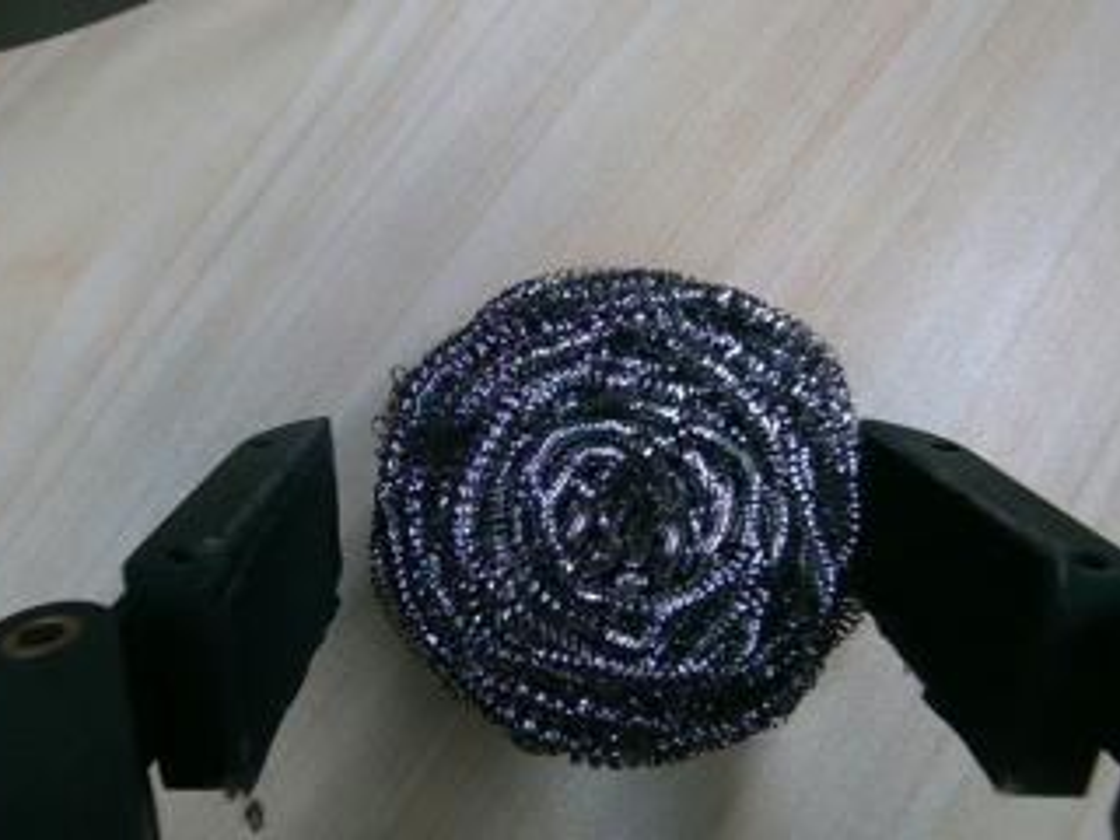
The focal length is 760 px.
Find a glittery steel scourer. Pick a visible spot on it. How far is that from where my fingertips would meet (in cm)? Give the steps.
Where the fingertips would meet: pixel (590, 470), depth ~ 11.4 cm
Glittery steel scourer: pixel (621, 498), depth ~ 8.2 cm
Ahead = object depth - fingertip depth = 8.2 - 11.4 = -3.2 cm
Right of the fingertips ~ 0.1 cm
Down from the fingertips ~ 0.1 cm
Total distance = sqrt(ahead**2 + right**2 + down**2) = sqrt((-3.2)**2 + 0.1**2 + 0.1**2) = 3.2 cm
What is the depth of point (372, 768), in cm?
11.2
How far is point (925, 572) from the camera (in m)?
0.079
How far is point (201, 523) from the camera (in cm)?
7.0
